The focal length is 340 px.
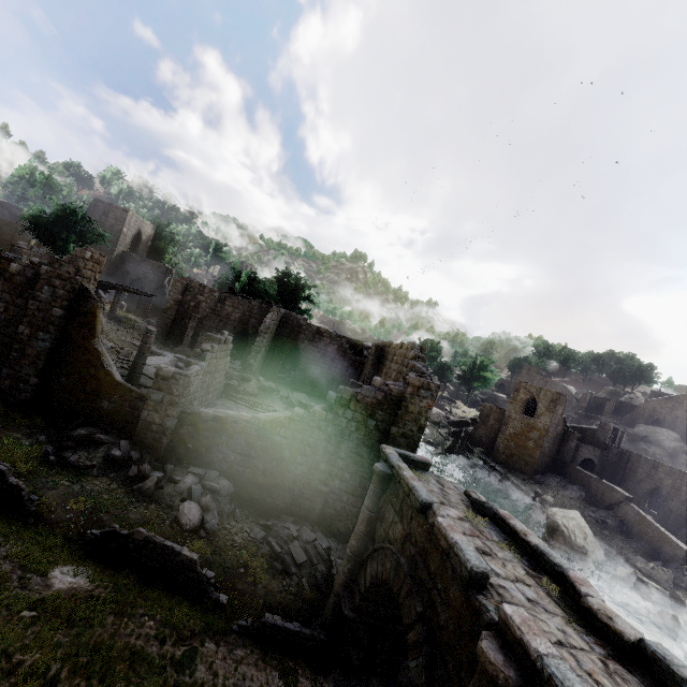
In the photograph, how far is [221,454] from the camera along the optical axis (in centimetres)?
1420

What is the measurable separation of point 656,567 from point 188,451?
121 ft

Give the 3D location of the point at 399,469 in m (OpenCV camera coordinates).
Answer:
(1.44, 3.23, 8.79)

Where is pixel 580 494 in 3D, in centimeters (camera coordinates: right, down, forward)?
(2657, 1693, 3856)

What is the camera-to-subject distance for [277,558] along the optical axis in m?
12.0

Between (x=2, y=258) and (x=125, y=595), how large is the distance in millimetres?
13886

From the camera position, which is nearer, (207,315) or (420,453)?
(207,315)

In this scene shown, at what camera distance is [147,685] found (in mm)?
6570

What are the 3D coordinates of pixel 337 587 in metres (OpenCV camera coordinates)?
(-0.16, 6.72, 9.45)

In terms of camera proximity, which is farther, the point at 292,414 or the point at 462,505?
the point at 292,414

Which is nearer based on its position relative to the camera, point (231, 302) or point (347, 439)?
point (347, 439)

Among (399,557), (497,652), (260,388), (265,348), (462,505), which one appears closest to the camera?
(497,652)

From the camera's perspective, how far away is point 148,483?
12070 millimetres

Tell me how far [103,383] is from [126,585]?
27.7 ft

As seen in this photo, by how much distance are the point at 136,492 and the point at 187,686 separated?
21.7 ft

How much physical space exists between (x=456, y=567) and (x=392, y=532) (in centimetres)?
286

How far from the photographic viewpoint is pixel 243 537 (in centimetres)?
1225

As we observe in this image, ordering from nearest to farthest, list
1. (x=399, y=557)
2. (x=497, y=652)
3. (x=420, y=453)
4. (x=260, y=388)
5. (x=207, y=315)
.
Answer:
(x=497, y=652) → (x=399, y=557) → (x=260, y=388) → (x=207, y=315) → (x=420, y=453)

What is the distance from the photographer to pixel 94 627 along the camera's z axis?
712 cm

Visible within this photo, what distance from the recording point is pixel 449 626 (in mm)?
5293

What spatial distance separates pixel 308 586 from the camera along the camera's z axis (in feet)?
37.7

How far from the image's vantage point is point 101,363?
13953 mm

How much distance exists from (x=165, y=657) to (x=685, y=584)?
3826 cm
